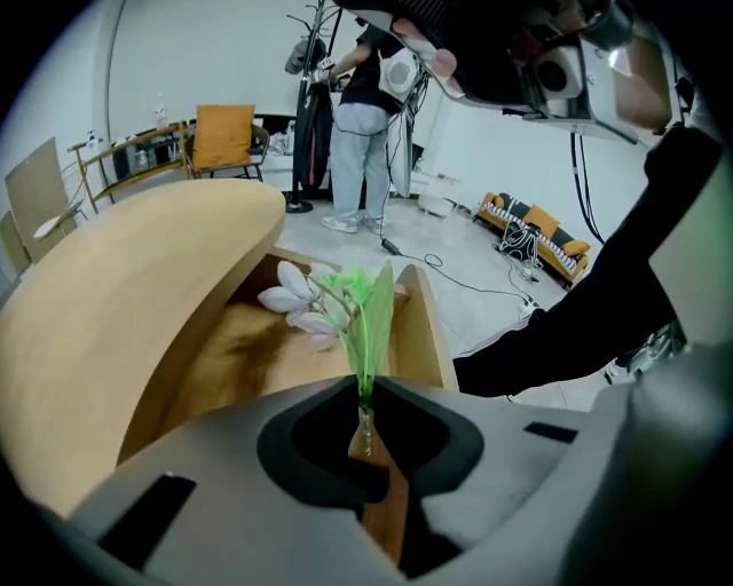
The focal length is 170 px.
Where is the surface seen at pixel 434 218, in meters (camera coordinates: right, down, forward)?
(0.799, -0.856, 1.803)

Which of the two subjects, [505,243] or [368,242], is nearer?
[368,242]

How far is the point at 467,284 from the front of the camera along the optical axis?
0.980m

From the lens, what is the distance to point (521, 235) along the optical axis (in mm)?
1461

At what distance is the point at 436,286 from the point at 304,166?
52.02 inches

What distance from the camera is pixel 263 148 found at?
2.607 ft

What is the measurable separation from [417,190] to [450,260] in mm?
1492

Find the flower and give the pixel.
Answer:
(343, 294)

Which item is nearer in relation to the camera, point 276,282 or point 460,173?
point 276,282

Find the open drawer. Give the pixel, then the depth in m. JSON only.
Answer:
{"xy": [420, 332], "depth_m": 0.164}

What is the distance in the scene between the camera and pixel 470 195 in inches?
81.57

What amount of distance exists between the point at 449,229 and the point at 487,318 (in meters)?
1.180

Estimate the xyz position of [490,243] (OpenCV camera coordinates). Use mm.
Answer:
(1437, -570, 1680)

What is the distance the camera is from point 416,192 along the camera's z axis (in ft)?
6.918

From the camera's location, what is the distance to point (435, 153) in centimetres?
206.2

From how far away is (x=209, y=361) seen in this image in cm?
13.3

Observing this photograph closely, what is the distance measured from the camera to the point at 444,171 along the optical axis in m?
2.105

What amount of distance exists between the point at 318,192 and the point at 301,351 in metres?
1.805

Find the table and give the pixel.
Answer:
(116, 308)

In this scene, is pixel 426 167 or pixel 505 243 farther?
pixel 426 167
